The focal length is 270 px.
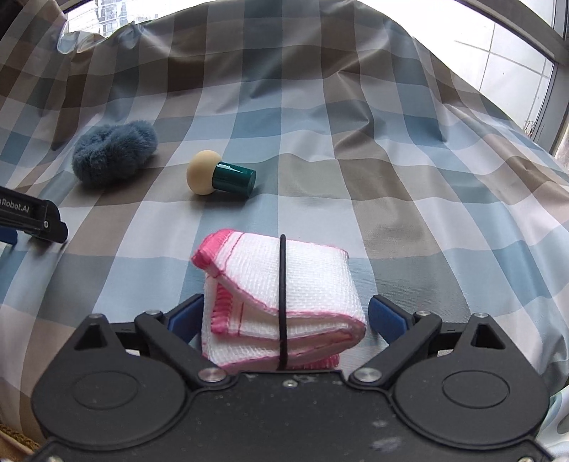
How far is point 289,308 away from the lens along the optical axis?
0.100 m

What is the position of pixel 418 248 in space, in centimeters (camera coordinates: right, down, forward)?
(9.7, 1.0, 18.4)

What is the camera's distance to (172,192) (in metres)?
0.223

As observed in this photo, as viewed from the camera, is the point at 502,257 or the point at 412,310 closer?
the point at 412,310

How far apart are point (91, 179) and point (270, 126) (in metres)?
0.224

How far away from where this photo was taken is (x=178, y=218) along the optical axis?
0.200 metres

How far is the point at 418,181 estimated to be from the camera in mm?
248

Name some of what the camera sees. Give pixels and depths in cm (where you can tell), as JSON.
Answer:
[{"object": "bright window", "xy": [516, 53]}, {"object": "beige sponge", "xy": [203, 176], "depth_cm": 20.4}, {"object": "scrunchie", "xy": [114, 156], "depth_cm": 21.5}, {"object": "soft checked cover", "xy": [391, 178], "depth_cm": 24.8}]

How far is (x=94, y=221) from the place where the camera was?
0.638ft

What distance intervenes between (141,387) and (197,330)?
73mm

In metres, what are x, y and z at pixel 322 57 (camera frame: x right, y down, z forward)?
(0.050, -0.275, 0.346)

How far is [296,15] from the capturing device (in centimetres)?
32.5

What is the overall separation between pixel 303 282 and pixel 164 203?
0.526 feet

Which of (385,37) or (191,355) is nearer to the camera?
(191,355)

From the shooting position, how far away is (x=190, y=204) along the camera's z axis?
0.692 ft

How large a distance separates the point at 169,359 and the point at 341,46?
17.83 inches

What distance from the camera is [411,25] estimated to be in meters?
2.328

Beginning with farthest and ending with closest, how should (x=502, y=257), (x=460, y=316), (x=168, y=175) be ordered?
1. (x=168, y=175)
2. (x=502, y=257)
3. (x=460, y=316)
